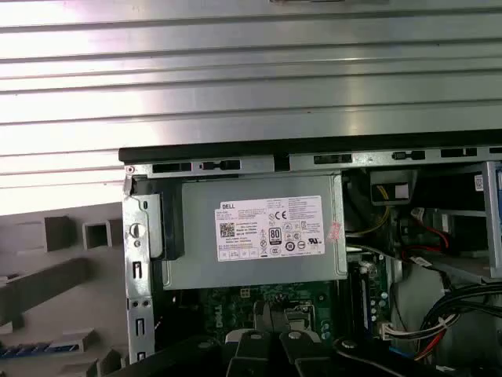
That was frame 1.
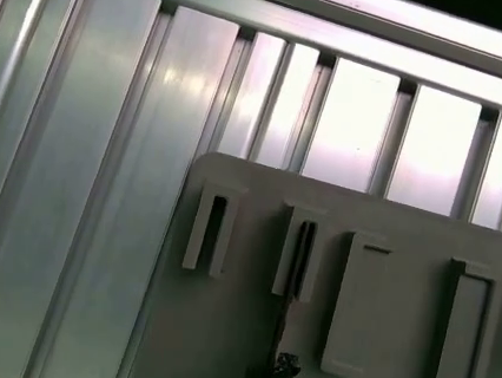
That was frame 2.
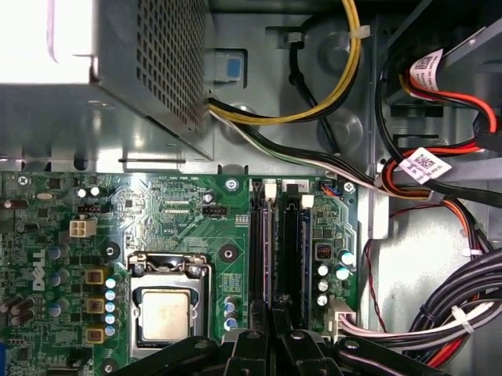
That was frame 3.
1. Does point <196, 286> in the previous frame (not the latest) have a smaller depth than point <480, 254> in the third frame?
No.
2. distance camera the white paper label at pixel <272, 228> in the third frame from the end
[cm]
22.5 cm.
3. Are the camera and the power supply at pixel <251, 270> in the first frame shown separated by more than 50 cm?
No.
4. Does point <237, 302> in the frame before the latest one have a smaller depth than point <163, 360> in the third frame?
No.
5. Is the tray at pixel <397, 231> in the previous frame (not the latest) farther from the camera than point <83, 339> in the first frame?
No.
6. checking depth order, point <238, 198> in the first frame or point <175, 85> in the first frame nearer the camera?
Point <238, 198> in the first frame.
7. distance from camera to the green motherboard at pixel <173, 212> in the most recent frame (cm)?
19.6 cm.
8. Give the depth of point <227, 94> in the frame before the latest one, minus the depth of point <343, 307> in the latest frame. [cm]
3.6 cm.
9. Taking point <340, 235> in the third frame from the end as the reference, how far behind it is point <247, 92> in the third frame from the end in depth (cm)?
16.0 cm.
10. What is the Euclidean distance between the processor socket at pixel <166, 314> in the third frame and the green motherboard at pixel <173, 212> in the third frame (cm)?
6.3 cm.
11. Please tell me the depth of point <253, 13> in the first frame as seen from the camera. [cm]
38.6 cm.
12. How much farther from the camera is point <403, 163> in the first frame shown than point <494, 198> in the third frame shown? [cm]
9.1 cm.
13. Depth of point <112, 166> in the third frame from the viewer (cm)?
20.2 cm.
